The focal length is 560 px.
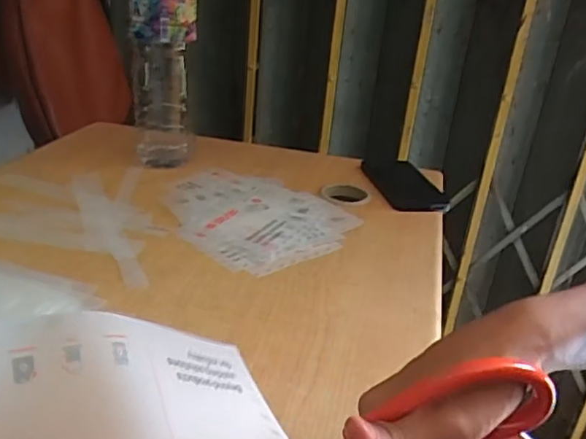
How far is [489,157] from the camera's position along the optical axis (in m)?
1.089

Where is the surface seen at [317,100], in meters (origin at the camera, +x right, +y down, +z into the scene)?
(0.048, -0.240, 1.135)

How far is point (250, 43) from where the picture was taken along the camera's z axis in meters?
1.057

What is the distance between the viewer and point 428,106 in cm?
110.9

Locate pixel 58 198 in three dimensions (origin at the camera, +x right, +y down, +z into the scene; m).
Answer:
(-0.278, -0.025, 0.648)

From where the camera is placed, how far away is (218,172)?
0.762 metres

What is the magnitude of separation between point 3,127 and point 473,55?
91.3 centimetres

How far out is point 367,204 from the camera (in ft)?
2.332

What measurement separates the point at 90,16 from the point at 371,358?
819mm

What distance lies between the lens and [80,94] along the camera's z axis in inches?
38.99

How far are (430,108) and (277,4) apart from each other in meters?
0.357

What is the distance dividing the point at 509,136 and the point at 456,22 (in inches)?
9.59

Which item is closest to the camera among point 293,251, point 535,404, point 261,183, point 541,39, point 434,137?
point 535,404

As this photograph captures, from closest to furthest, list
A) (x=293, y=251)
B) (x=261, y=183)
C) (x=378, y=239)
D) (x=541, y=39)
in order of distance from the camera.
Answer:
(x=293, y=251) < (x=378, y=239) < (x=261, y=183) < (x=541, y=39)

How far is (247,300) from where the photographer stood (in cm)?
49.1

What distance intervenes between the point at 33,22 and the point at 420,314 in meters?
0.771

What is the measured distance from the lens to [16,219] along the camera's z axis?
23.29 inches

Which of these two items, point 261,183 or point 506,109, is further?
point 506,109

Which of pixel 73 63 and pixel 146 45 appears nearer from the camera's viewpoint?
pixel 146 45

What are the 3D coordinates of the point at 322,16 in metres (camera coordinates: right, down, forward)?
(0.052, -0.366, 1.010)

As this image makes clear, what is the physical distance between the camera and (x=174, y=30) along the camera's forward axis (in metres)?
0.685

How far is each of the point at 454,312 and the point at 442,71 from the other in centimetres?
50.1

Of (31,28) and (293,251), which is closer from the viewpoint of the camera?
(293,251)
